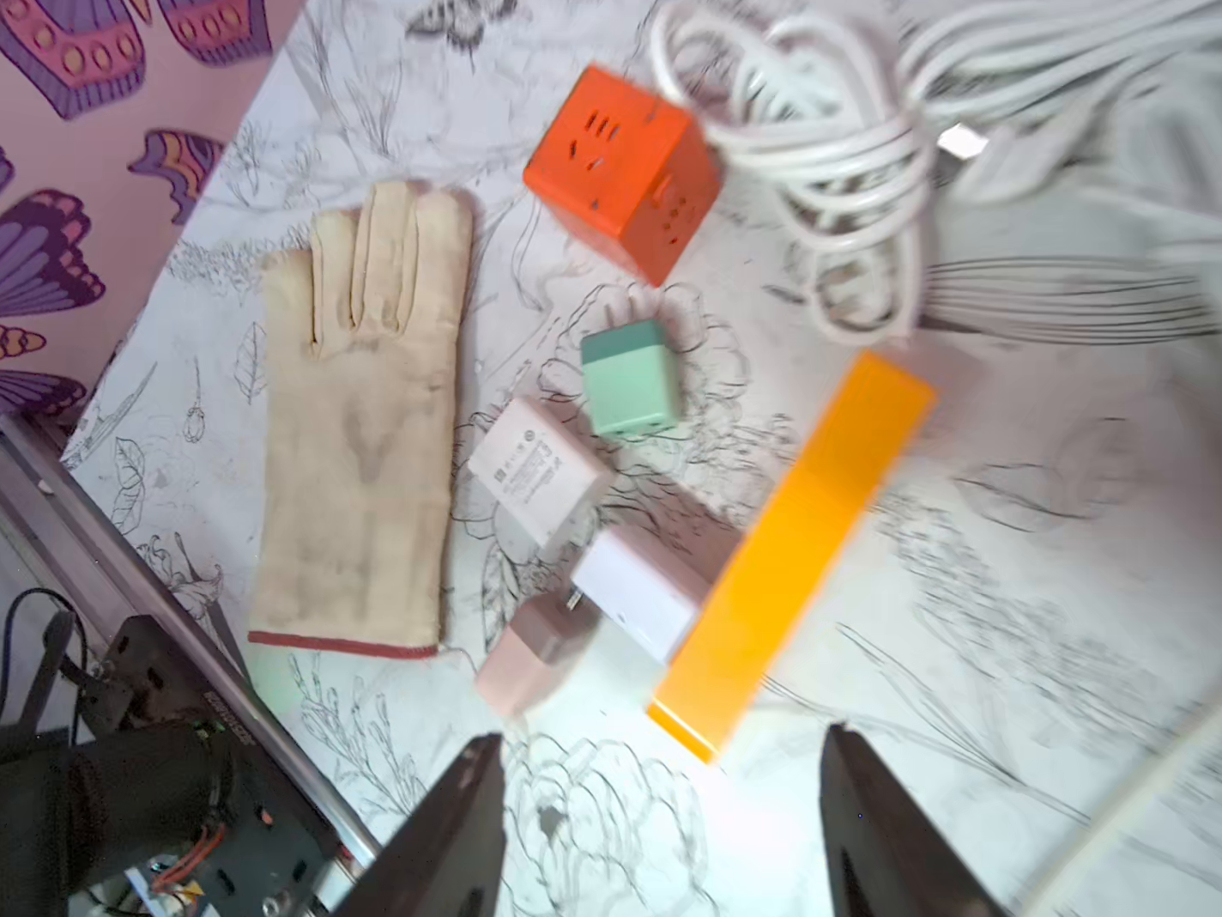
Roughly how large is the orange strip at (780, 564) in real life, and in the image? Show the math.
True size: about 15.2 cm
Edges: (675, 737), (900, 370)
Apparent size = sqrt((900 - 675)^2 + (737 - 370)^2) = 430 px
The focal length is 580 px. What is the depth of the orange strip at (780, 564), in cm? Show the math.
Depth = focal length * true size / apparent size = 580 * 15.2 / 430 = 20.5 cm
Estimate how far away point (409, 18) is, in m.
0.376
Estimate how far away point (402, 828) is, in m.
0.074
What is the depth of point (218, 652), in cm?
35.2
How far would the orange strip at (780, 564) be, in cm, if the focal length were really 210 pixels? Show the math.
Depth = focal length * true size / apparent size = 210 * 15.2 / 430 = 7.4 cm
